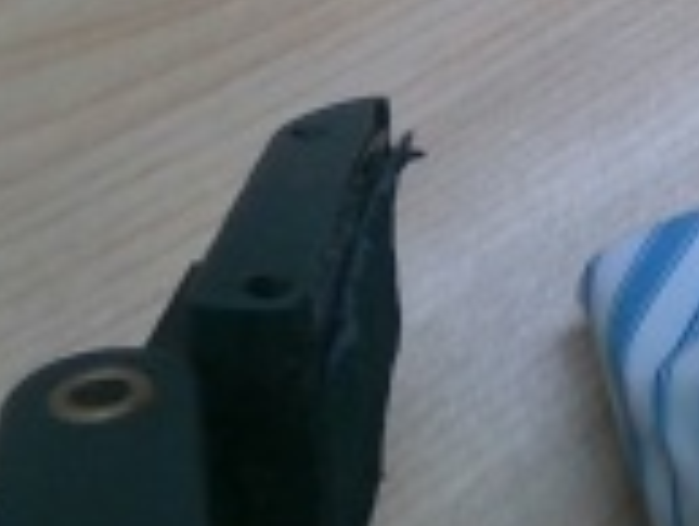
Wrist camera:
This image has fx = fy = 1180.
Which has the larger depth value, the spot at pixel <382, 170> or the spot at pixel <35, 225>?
The spot at pixel <35, 225>
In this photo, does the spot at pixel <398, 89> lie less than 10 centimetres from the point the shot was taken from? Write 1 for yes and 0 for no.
0
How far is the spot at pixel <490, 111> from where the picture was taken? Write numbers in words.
Sixteen centimetres
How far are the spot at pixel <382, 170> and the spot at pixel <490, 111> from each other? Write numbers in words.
Six centimetres
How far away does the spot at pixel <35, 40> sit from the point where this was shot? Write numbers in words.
Sixteen centimetres
